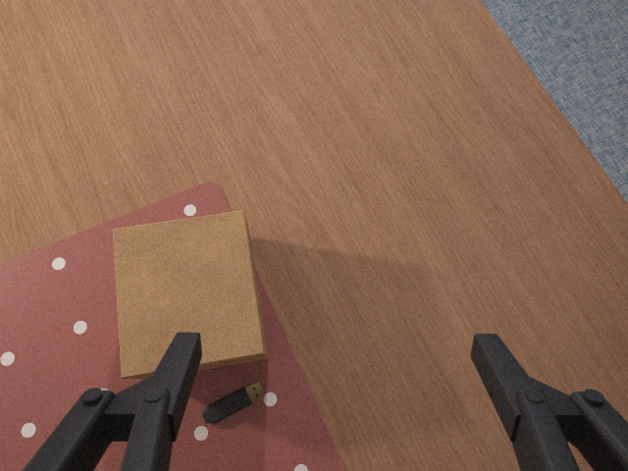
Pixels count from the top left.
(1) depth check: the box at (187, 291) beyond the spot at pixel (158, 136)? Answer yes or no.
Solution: No.
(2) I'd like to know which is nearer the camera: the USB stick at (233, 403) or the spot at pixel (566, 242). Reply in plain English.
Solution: The USB stick at (233, 403) sits closer.
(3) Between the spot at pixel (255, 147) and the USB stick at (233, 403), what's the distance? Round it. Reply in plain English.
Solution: I'd say 23cm.
